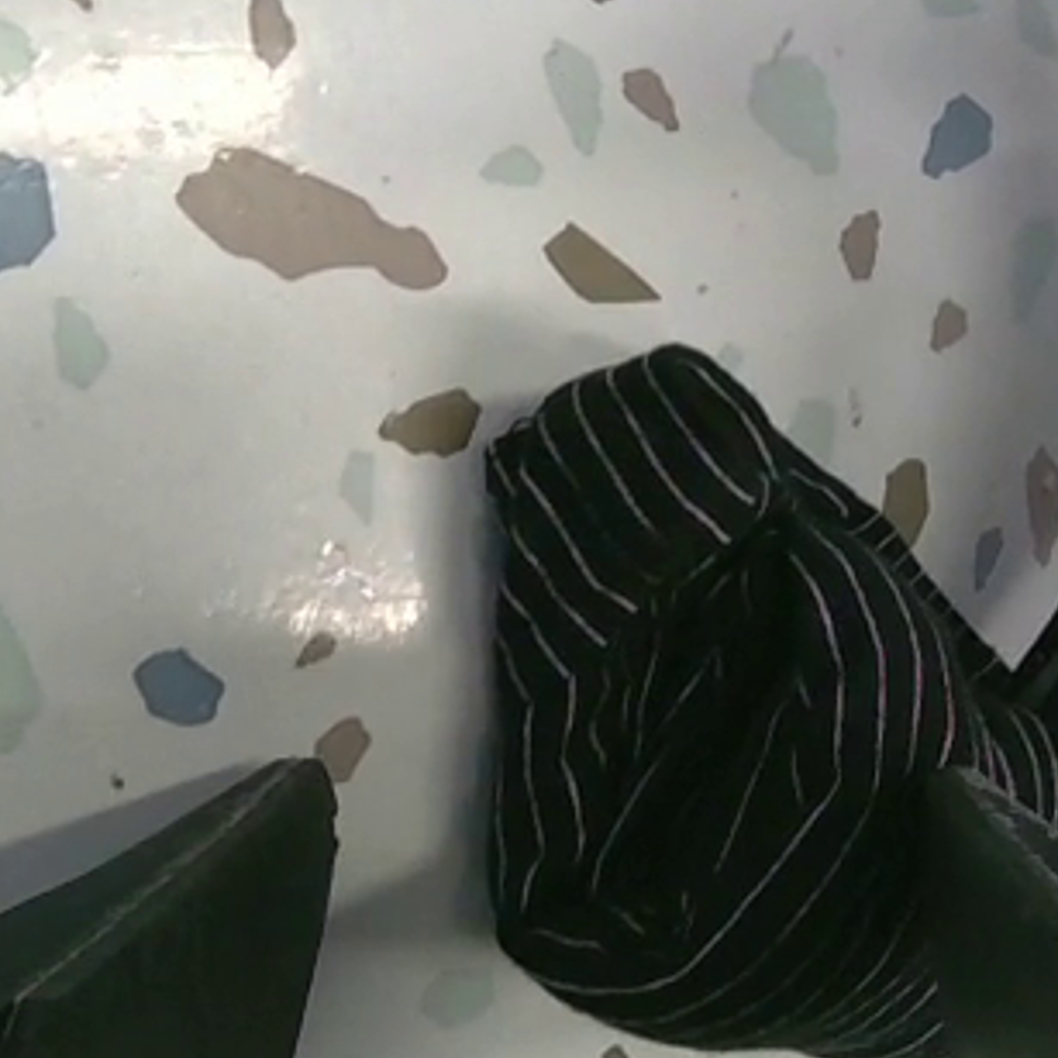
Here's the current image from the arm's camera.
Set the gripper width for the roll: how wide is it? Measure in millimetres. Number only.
66

